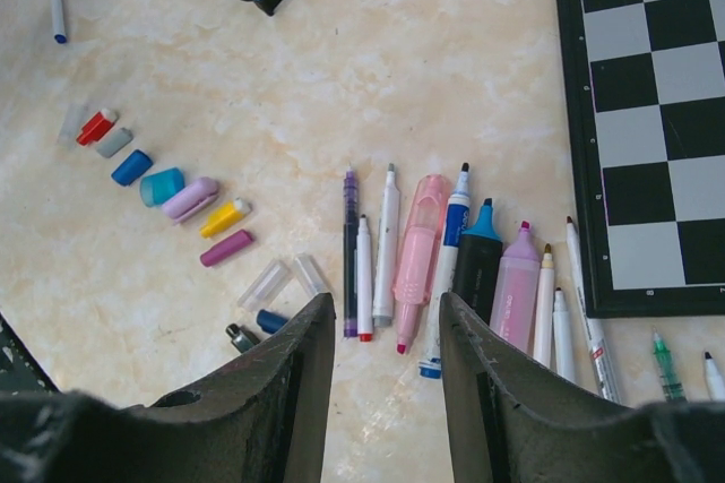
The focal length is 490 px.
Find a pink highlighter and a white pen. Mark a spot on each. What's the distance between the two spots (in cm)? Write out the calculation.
Pink highlighter: at (425, 220), depth ≈ 31.9 cm
White pen: at (391, 195), depth ≈ 33.2 cm
Difference across the image ≈ 2.8 cm
Depth difference = 33.2 − 31.9 = 1.3 cm
Distance = √(difference across the image² + depth difference²) = √(2.8² + 1.3²) = 3.1 cm
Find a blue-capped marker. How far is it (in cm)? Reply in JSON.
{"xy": [55, 22], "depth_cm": 48.8}
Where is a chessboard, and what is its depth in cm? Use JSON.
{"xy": [722, 69], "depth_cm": 28.0}
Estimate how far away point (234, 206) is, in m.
0.363
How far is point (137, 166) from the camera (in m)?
0.405
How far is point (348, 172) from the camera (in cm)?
35.0
